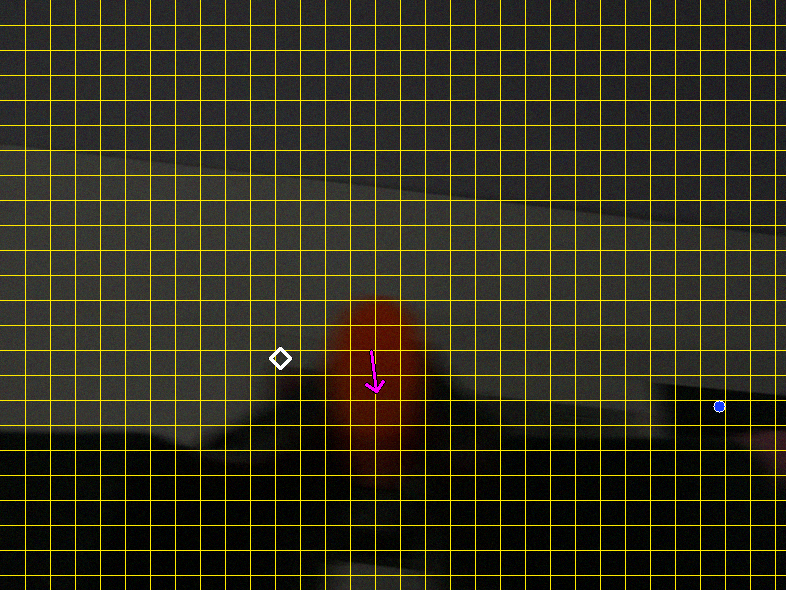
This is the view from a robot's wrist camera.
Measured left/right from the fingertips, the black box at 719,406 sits 6.0 inches to the right.
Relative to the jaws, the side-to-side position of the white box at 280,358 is 1.9 inches to the left.
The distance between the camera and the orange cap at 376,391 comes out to 3.7 inches.
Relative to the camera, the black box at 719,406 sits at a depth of 8.8 inches.
